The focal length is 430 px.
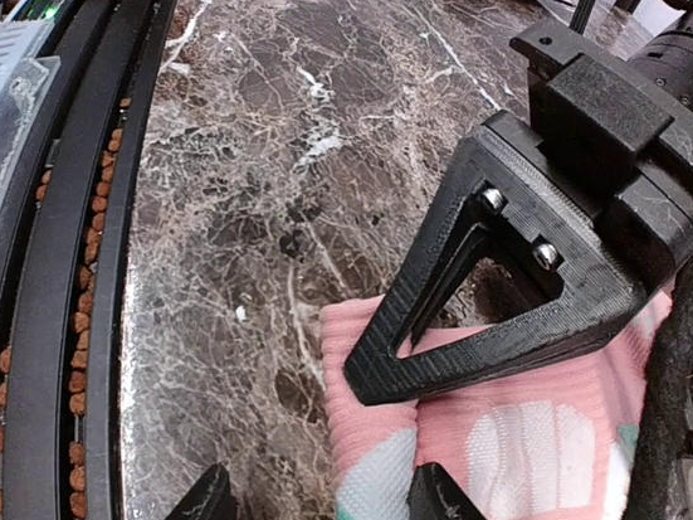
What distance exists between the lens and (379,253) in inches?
6.59

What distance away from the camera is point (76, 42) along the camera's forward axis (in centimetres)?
19.9

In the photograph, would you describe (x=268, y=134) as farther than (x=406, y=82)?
No

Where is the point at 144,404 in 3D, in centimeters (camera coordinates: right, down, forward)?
(-6.2, 4.5, 11.7)

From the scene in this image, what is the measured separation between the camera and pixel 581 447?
13.1 cm

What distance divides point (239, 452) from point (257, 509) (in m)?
0.018

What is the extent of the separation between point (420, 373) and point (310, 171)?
0.105m

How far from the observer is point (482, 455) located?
0.408ft

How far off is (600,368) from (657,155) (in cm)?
10.4

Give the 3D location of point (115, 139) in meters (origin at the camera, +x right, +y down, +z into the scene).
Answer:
(-0.106, -0.056, 0.173)

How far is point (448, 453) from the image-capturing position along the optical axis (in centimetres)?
12.2

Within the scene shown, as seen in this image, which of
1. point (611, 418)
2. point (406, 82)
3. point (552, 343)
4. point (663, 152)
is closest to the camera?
point (663, 152)

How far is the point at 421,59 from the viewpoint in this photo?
0.257m

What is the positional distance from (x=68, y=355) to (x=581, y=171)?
0.161m

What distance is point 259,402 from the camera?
12.7 cm

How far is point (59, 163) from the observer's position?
0.508ft

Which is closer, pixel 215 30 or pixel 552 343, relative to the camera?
pixel 552 343

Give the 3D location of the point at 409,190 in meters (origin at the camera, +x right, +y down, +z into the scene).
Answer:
(0.028, -0.031, 0.189)

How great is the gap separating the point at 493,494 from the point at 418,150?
155 mm

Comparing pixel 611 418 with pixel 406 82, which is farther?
pixel 406 82

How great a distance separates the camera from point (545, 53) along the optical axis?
0.086 metres

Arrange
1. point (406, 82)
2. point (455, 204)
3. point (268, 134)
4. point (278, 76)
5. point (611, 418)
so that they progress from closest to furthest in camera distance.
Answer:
point (455, 204) → point (611, 418) → point (268, 134) → point (278, 76) → point (406, 82)

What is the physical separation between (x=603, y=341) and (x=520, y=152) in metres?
0.059
